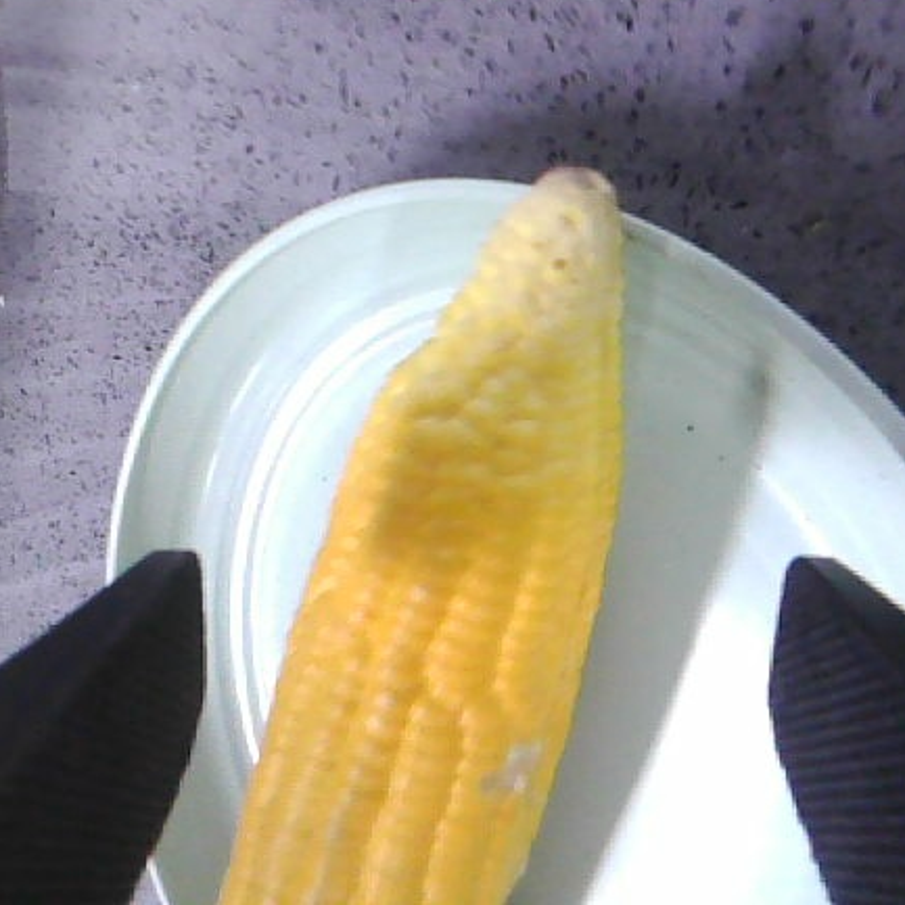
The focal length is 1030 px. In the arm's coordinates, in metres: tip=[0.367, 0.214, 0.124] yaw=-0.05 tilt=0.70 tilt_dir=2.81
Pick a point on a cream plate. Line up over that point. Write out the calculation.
Cream plate: pixel (770, 454)
Spot straight below the gripper: (569, 585)
Gap right in the image: about 0.010 m
Gap up in the image: about 0.012 m
Image right, in the arm's axes = (cos(yaw), sin(yaw)) = (cos(-0.05), sin(-0.05)) = (0.999, -0.050)
Image up, in the arm's axes = (-sin(yaw), cos(yaw)) = (0.050, 0.999)
Move = gap right * image right + gap up * image up = 0.010 * (0.999, -0.050) + 0.012 * (0.050, 0.999) = (0.011, 0.011) m
New position = tip + move = (0.367, 0.214) + (0.011, 0.011) = (0.378, 0.225) m
Length of the move = sqrt(0.011^2 + 0.011^2) = 0.016 m
Lined up already (within 0.02 m)? 0.016 < 0.02, so yes
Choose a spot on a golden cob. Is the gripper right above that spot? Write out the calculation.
Golden cob: pixel (429, 676)
Spot straight below the gripper: (569, 585)
Gap right in the image: about -0.017 m
Gap up in the image: about -0.016 m
Image right, in the arm's axes = (cos(yaw), sin(yaw)) = (cos(-0.05), sin(-0.05)) = (0.999, -0.050)
Image up, in the arm's axes = (-sin(yaw), cos(yaw)) = (0.050, 0.999)
Move = gap right * image right + gap up * image up = -0.017 * (0.999, -0.050) + (-0.016) * (0.050, 0.999) = (-0.018, -0.015) m
New position = tip + move = (0.367, 0.214) + (-0.018, -0.015) = (0.349, 0.199) m
Length of the move = sqrt((-0.018)^2 + (-0.015)^2) = 0.023 m
Lined up (within 0.02 m)? 0.023 >= 0.02, so no
